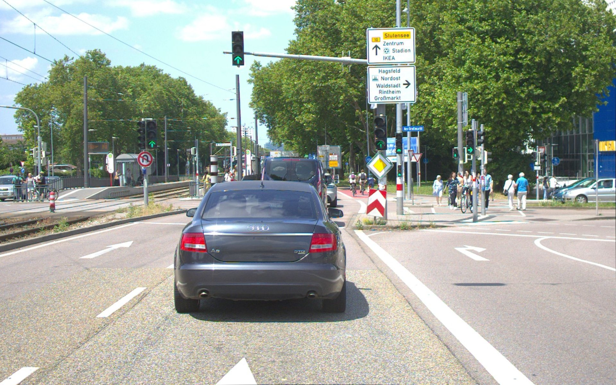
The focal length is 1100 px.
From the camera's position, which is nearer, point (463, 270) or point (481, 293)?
point (481, 293)

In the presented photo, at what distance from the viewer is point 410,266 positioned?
1787 cm

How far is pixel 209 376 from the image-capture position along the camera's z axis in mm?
8265

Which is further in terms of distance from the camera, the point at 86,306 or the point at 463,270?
the point at 463,270

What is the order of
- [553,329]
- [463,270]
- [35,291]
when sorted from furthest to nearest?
1. [463,270]
2. [35,291]
3. [553,329]

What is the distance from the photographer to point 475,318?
11456mm

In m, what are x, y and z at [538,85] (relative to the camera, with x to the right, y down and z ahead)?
(15.94, -7.02, 75.33)

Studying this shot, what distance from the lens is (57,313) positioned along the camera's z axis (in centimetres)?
1180

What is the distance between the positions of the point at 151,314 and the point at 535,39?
218ft

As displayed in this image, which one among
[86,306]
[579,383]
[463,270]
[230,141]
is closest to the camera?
[579,383]

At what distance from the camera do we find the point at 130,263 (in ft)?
59.5

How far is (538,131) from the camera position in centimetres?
7580

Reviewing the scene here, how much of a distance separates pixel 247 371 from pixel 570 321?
4.32 meters

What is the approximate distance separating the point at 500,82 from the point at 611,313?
207 ft

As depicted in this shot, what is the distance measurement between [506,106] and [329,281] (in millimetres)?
65555

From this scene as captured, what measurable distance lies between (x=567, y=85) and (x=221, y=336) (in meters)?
69.2

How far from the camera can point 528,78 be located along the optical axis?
7364cm

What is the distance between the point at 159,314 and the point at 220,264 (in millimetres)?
1506

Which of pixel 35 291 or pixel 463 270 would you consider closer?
pixel 35 291

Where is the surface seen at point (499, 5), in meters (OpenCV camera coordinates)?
(13.24, -12.47, 75.39)

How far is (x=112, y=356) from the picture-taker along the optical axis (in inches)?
361

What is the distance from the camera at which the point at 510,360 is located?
353 inches

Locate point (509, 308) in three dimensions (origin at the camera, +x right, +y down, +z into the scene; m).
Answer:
(2.31, 1.35, 12.48)
